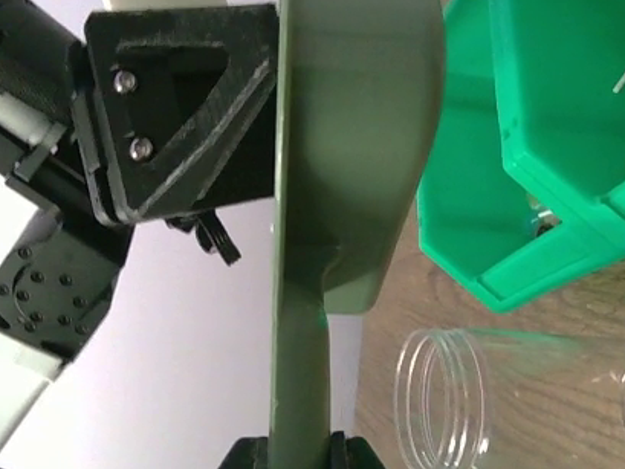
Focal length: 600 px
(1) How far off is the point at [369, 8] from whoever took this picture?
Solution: 8.4 centimeters or so.
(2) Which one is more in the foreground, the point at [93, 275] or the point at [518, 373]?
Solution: The point at [518, 373], by the look of it.
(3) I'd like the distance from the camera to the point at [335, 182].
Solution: Close to 9.1 centimeters.
